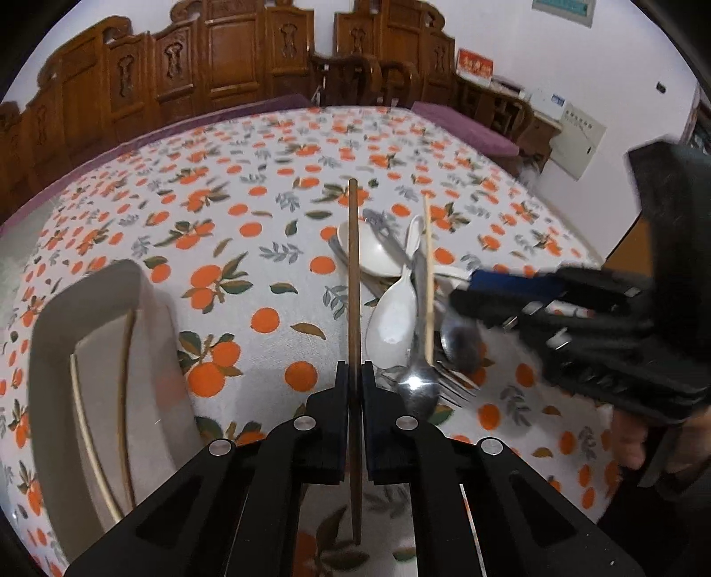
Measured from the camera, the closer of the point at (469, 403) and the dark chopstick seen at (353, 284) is the dark chopstick seen at (353, 284).
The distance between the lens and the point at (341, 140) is 39 centimeters.
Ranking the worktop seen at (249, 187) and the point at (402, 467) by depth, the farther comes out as the worktop seen at (249, 187).
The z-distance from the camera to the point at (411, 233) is 25 centimeters.
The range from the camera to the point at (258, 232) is 24 centimeters.
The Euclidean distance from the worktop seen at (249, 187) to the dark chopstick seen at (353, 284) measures 23 centimeters.
